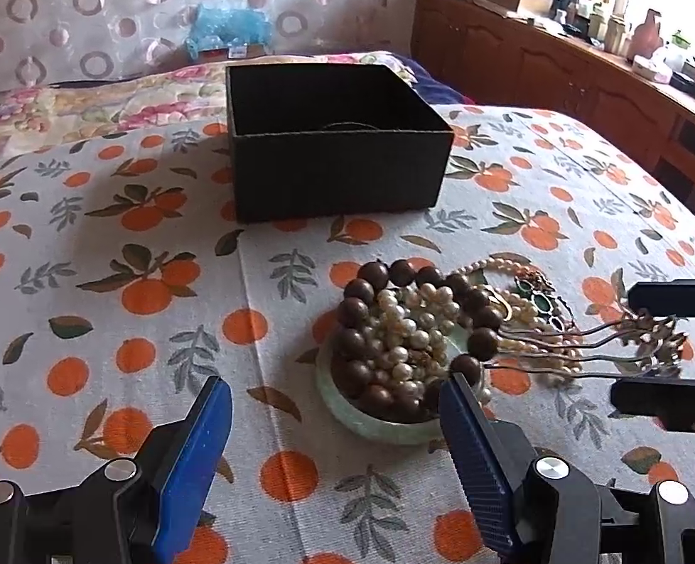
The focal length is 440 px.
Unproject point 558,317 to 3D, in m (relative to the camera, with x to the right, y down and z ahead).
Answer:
(0.115, 0.019, 0.218)

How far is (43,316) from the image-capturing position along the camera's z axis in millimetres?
183

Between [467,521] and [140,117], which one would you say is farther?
[140,117]

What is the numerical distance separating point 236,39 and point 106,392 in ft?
6.37

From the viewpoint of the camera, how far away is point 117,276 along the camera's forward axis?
209 mm

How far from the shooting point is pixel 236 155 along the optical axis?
21.3 cm

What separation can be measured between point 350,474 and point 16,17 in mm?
2169

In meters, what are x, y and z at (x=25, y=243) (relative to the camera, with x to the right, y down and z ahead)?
(-0.200, -0.023, 0.218)

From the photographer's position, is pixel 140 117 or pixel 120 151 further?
pixel 140 117

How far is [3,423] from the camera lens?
14.0cm

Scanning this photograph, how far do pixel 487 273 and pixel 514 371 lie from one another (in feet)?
0.22

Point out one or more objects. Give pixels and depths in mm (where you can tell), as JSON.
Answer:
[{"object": "pale green bangle", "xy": [383, 431]}, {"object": "low wooden cabinet", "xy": [585, 89], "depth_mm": 1240}, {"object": "blue bag", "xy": [227, 29], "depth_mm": 1681}, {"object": "black open box", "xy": [338, 154], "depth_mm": 229}]

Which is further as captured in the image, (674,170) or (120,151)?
(674,170)

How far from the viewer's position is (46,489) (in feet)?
0.41

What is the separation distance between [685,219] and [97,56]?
2122 millimetres

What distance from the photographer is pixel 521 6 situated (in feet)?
4.63

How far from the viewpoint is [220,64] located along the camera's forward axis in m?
1.22

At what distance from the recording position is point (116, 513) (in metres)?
0.06
